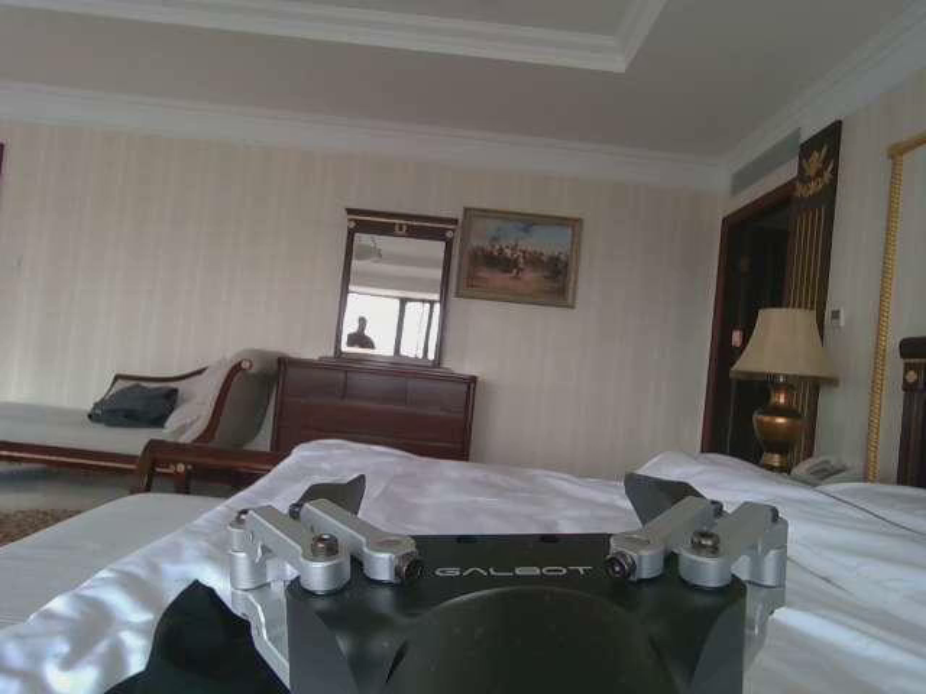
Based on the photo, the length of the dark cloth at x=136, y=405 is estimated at 0.44 m.
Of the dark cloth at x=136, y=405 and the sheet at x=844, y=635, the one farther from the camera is the dark cloth.
